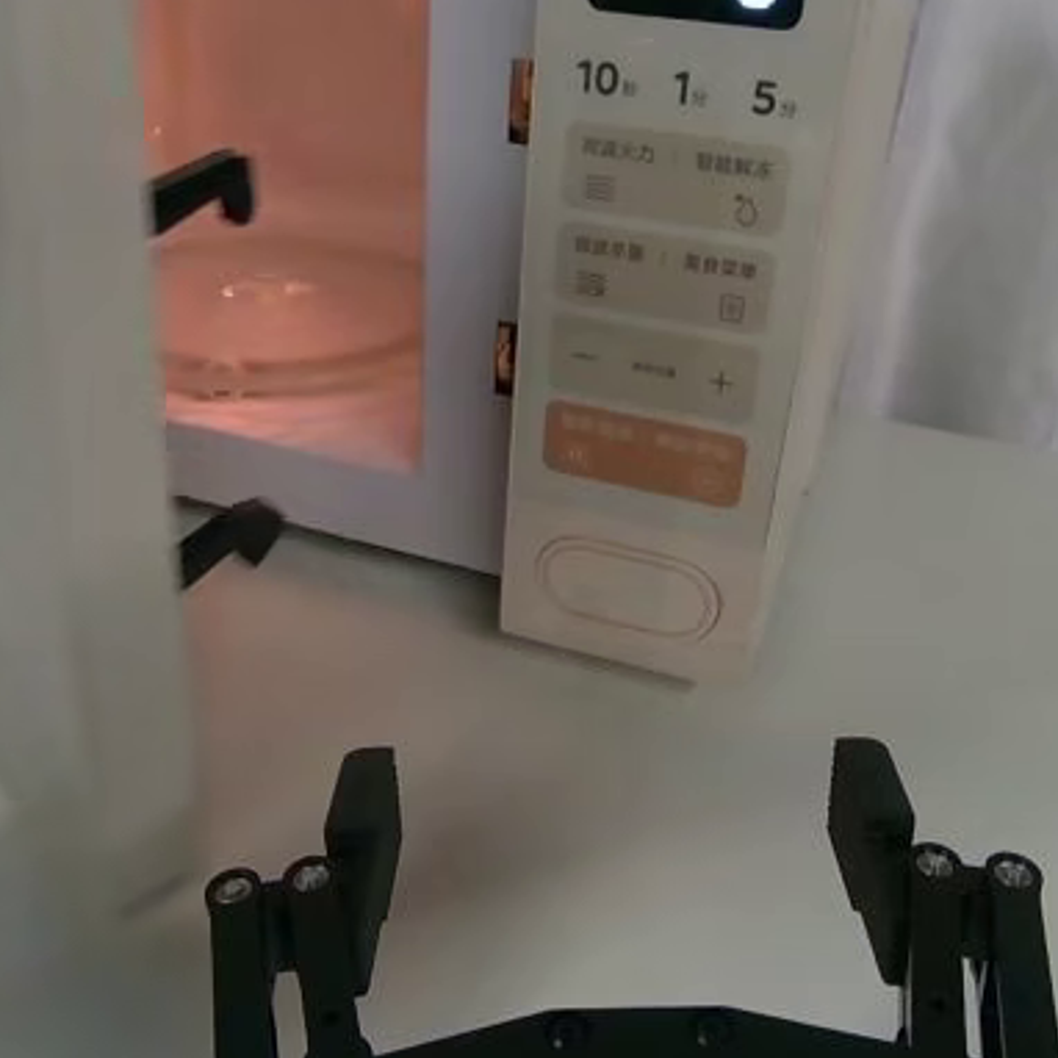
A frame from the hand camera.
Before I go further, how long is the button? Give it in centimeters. 5.7 cm.
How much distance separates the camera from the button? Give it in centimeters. 33.1 cm.
